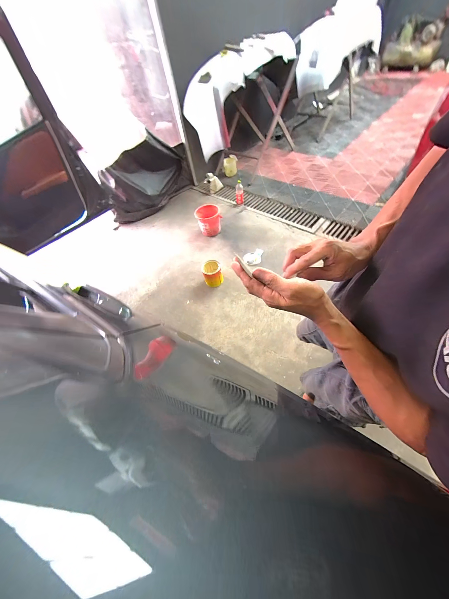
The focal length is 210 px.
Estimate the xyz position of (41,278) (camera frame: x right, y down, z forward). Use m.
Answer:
(-1.717, -0.195, 1.927)

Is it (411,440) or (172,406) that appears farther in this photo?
(172,406)

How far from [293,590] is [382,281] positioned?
34.4 cm

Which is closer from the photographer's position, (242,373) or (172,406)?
(172,406)

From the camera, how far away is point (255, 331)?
4.779 feet

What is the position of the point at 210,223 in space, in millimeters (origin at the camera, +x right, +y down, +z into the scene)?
(-127, -715, 1926)

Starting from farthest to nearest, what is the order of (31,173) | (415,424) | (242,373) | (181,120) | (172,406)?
(181,120) > (31,173) > (242,373) > (172,406) > (415,424)

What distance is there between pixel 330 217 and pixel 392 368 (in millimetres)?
2190

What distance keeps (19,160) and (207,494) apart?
6.919ft

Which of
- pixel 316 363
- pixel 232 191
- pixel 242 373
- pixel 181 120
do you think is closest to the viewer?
pixel 242 373

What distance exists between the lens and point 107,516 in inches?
7.61

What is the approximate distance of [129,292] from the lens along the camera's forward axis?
70.80 inches

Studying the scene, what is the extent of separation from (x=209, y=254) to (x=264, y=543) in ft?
6.032

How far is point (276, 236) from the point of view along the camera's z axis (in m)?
1.981

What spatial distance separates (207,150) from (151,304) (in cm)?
181.9

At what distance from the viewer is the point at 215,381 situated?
517mm

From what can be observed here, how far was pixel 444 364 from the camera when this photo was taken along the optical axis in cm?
20.6

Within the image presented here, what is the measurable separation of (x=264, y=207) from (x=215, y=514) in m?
2.452

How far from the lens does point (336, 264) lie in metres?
0.345

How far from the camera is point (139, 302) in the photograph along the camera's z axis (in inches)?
67.63

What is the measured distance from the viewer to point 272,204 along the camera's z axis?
229.6cm

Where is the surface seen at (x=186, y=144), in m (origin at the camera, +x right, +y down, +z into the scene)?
(-0.419, -1.701, 2.264)

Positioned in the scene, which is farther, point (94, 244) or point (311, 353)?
point (94, 244)
